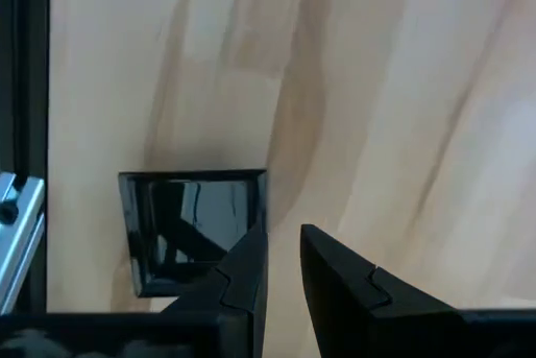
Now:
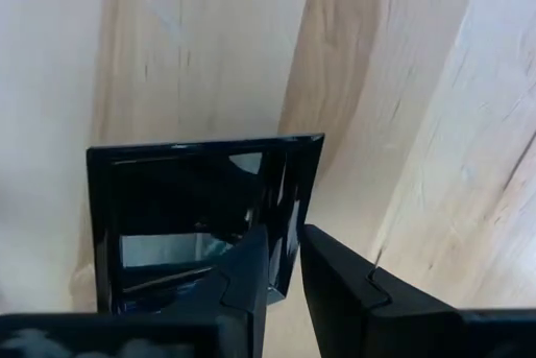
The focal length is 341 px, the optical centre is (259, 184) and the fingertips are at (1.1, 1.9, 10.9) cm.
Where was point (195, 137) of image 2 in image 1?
[207, 166]
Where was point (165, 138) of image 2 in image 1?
[189, 165]
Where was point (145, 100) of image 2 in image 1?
[178, 139]
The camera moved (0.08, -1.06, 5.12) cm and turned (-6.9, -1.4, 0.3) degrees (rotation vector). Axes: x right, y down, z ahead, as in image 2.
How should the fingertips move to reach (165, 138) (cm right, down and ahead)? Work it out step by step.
Same point in image 1: (189, 165)
Lens distortion: small
Corrected for the turn = (189, 165) rotated by (6.9, 1.4, -0.3) degrees = (197, 124)
Shift in x = 197 - 165 = 32 px
Pixels from centre = 197 - 259 = -62 px
Depth = (focal length * move right - pixels from centre * move ahead) / shift = (341 * 0.08 - (-62) * 5.12) / 32 = (27.28 - (-317.44)) / 32 = 344.72 / 32 = 10.8 cm
Right of the camera = (x - centre x) * depth / focal length = (165 - 259) * 10.8 / 341 = -3.0 cm
Down from the camera = (y - centre y) * depth / focal length = (138 - 184) * 10.8 / 341 = -1.5 cm
Offset = (right, down, depth) - fingertips = (-3.0, -1.5, 10.8) - (1.1, 1.9, 10.9) = (-4.1, -3.4, -0.1) cm
Would closing now pinch that exact spot? no
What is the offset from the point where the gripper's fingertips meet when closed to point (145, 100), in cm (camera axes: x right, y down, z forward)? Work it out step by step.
Same point in image 1: (178, 139)
Lens distortion: small
Corrected for the turn = (178, 139) rotated by (6.9, 1.4, -0.3) degrees = (185, 97)
Shift in x = 185 - 145 = 40 px
Pixels from centre = 185 - 259 = -74 px
Depth = (focal length * move right - pixels from centre * move ahead) / shift = (341 * 0.08 - (-74) * 5.12) / 40 = (27.28 - (-378.88)) / 40 = 406.16 / 40 = 10.2 cm
Right of the camera = (x - centre x) * depth / focal length = (145 - 259) * 10.2 / 341 = -3.4 cm
Down from the camera = (y - centre y) * depth / focal length = (100 - 184) * 10.2 / 341 = -2.5 cm
Offset = (right, down, depth) - fingertips = (-3.4, -2.5, 10.2) - (1.1, 1.9, 10.9) = (-4.5, -4.4, -0.7) cm
Would closing now pinch that exact spot? no
